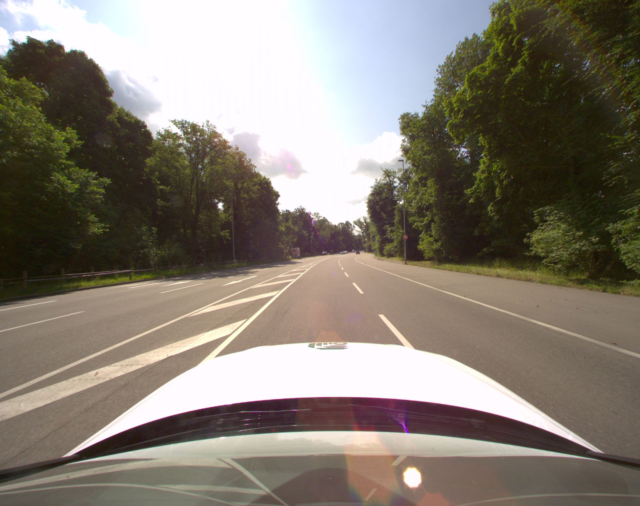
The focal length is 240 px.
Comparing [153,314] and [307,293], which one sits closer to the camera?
[153,314]

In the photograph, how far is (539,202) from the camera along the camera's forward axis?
634 inches

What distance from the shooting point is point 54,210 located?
41.8 ft

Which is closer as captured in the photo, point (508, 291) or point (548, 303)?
point (548, 303)

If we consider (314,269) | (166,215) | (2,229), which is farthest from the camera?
(166,215)

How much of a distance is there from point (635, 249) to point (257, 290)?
12.3 m

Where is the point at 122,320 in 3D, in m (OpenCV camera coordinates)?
(-4.79, 1.61, 5.67)

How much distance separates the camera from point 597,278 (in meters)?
10.6

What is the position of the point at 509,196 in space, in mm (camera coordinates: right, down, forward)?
(12370, -3632, 16039)

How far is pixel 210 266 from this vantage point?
2270 cm

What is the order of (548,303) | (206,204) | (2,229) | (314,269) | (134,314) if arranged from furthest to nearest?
(206,204) > (314,269) > (2,229) > (548,303) > (134,314)

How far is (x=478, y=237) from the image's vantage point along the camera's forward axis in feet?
78.6

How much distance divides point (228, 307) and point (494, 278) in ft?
42.4

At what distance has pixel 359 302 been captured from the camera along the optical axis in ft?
23.7

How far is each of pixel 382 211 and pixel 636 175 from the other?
40.2 meters

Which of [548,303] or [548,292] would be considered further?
[548,292]

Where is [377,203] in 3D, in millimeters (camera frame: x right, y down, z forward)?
(11406, -10171, 51626)

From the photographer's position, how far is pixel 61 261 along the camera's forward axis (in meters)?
18.7

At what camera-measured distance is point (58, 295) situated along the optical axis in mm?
10605

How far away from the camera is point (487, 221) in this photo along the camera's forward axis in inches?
765

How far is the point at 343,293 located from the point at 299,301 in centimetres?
189

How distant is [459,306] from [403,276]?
7.61 m

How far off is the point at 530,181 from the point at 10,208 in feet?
95.1
